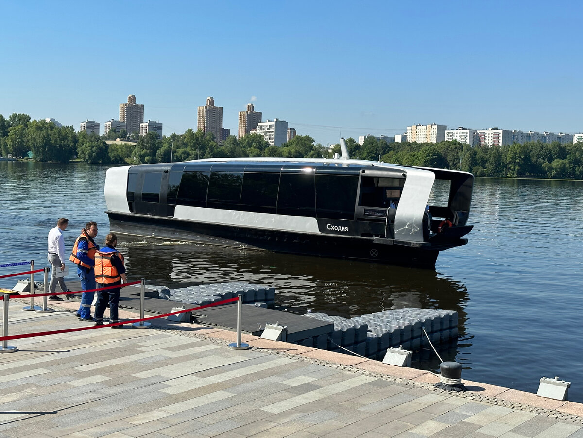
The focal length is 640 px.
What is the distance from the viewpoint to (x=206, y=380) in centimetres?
866

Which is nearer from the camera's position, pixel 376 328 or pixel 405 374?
pixel 405 374

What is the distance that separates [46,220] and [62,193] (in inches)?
899

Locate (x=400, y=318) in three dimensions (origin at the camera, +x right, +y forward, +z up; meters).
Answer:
(2.44, 14.27, -2.21)

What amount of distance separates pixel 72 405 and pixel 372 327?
24.1 ft

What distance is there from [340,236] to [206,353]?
14521mm

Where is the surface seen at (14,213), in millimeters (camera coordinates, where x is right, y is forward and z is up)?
(-16702, 38500, 337)

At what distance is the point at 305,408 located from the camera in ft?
25.2

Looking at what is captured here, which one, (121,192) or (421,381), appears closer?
(421,381)

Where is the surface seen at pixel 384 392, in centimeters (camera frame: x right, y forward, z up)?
(122, 838, -228)

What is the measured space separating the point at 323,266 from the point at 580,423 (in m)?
16.7

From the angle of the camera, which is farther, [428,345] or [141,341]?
[428,345]

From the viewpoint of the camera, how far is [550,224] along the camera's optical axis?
143 feet

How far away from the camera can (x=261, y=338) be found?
11.1m

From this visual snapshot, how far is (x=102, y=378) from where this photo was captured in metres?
8.61

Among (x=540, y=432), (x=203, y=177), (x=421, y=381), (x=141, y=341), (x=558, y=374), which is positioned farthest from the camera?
(x=203, y=177)

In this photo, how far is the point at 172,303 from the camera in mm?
13539

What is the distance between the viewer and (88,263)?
1245cm

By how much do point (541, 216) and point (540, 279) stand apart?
2740 centimetres

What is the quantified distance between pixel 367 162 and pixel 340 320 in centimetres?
1230

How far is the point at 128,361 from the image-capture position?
9.43 m

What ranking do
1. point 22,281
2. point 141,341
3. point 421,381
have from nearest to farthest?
point 421,381 → point 141,341 → point 22,281

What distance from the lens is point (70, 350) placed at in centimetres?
998
